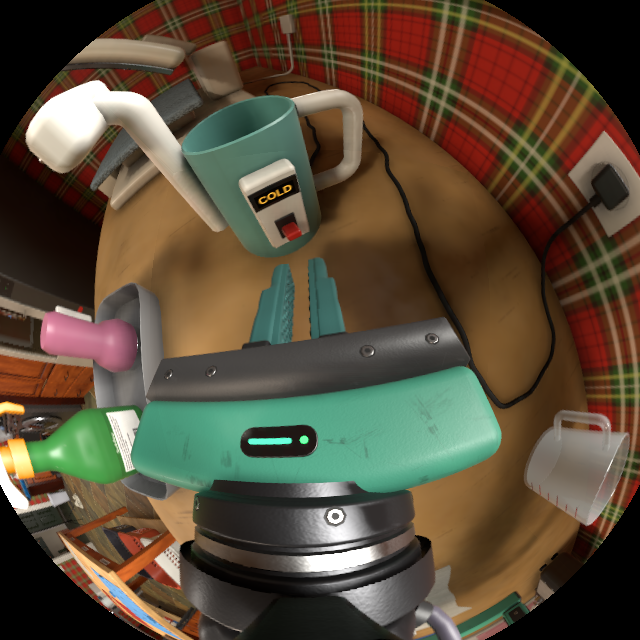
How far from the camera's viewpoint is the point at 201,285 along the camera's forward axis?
0.214 m

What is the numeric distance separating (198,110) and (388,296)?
629 mm

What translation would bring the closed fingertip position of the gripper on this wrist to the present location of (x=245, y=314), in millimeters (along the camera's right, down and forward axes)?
(-59, 27, 53)

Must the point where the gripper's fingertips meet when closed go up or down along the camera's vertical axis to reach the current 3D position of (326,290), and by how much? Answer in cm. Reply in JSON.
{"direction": "down", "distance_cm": 1.8}

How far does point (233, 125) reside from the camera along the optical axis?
0.123 metres

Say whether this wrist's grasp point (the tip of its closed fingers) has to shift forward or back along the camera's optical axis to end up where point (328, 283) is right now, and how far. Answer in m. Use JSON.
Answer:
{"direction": "back", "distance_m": 0.035}

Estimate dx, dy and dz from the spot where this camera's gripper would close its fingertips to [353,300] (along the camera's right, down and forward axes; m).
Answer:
(0.043, 0.015, 0.046)

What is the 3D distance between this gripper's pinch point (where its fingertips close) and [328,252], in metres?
0.071

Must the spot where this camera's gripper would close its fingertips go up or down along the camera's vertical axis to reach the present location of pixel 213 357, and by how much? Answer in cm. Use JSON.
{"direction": "down", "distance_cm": 4.6}

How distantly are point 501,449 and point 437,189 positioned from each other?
31.8 cm

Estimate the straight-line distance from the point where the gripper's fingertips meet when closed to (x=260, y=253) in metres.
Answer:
0.082

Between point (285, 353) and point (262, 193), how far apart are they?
0.340 feet

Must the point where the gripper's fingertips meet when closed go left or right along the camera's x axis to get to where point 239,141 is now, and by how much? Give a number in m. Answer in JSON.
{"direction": "left", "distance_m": 0.031}

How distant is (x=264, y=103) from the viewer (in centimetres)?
10.7

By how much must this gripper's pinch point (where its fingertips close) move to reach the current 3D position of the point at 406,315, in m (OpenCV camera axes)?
(0.092, 0.028, 0.039)

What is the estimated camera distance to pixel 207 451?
0.141 feet

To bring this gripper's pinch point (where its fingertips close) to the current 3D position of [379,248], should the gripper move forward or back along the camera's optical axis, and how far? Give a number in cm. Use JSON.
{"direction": "forward", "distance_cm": 5.4}

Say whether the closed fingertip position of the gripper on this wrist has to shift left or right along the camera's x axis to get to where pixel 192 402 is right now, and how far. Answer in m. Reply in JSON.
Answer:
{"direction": "left", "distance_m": 0.027}

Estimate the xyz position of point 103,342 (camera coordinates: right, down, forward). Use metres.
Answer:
(-0.230, 0.024, 0.148)

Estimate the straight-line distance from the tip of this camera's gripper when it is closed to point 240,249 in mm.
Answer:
111
